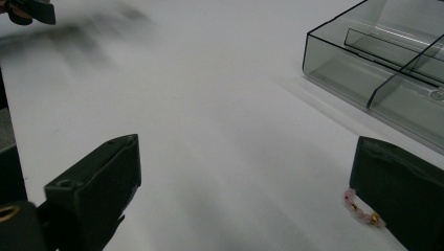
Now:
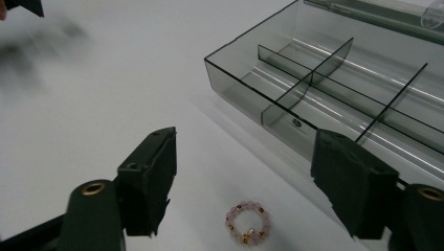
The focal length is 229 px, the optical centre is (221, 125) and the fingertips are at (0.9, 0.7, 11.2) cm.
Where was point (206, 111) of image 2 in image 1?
[293, 92]
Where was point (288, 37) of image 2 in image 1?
[372, 25]
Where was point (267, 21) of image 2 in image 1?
[363, 4]
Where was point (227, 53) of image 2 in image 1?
[327, 31]
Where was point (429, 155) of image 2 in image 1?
out of view
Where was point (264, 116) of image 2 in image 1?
[377, 92]
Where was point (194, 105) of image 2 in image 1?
[278, 85]
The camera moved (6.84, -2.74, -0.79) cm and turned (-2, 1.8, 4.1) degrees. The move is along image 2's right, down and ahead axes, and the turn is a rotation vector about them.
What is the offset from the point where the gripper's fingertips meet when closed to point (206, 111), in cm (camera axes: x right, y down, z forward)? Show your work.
In image 1: (293, 92)
Lens distortion: small
With the camera's turn undone = (293, 92) rotated by (2, -1.8, -4.1) degrees = (283, 79)
Parallax in x = 283 − 206 = 77 px
Pixels from centre = 283 − 221 = 62 px
Depth = (focal length × move right − pixels from centre × move ahead) / parallax = (229 × 6.84 − 62 × (-0.79)) / 77 = (1566.36 − (-48.98)) / 77 = 1615.34 / 77 = 21.0 cm
Right of the camera = (x − centre x) × depth / focal length = (206 − 221) × 21.0 / 229 = -1.4 cm
Down from the camera = (y − centre y) × depth / focal length = (111 − 125) × 21.0 / 229 = -1.3 cm
From the fingertips = (right, down, depth) − fingertips = (-1.4, -1.3, 21.0) − (0.9, 0.7, 11.2) = (-2.3, -2.0, 9.8) cm
Between the fingers? no
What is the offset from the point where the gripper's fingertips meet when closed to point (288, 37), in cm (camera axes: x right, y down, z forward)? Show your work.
In image 1: (372, 25)
Lens distortion: small
With the camera's turn undone = (372, 25) rotated by (2, -1.8, -4.1) degrees = (357, 7)
Parallax in x = 357 − 288 = 69 px
Pixels from centre = 357 − 221 = 136 px
Depth = (focal length × move right − pixels from centre × move ahead) / parallax = (229 × 6.84 − 136 × (-0.79)) / 69 = (1566.36 − (-107.44)) / 69 = 1673.8 / 69 = 24.3 cm
Right of the camera ≈ 7.2 cm
Down from the camera ≈ -9.5 cm
From the fingertips = (right, down, depth) − fingertips = (7.2, -9.5, 24.3) − (0.9, 0.7, 11.2) = (6.3, -10.2, 13.1) cm
Between the fingers? no
